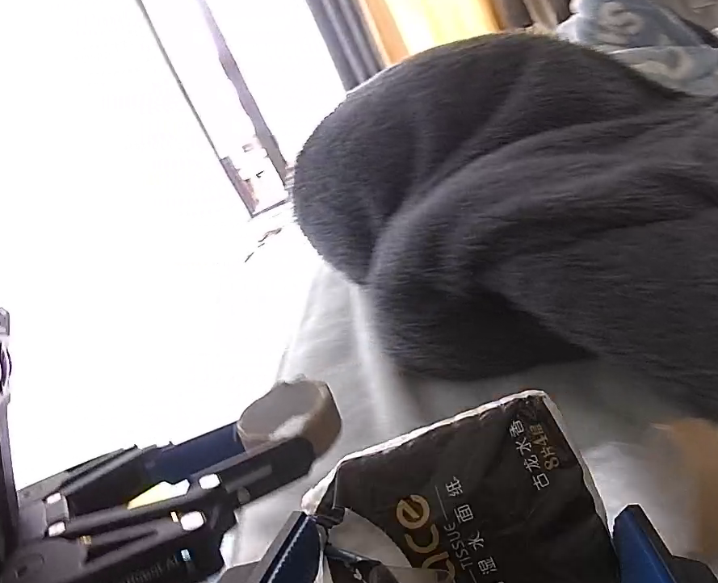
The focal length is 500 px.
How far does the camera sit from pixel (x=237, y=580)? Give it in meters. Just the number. 0.08
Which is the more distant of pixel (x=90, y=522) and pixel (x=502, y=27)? pixel (x=502, y=27)
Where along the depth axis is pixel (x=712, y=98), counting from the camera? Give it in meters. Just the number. 0.28
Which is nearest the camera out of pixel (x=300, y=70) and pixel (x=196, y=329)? pixel (x=196, y=329)
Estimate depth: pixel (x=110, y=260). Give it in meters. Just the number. 1.47
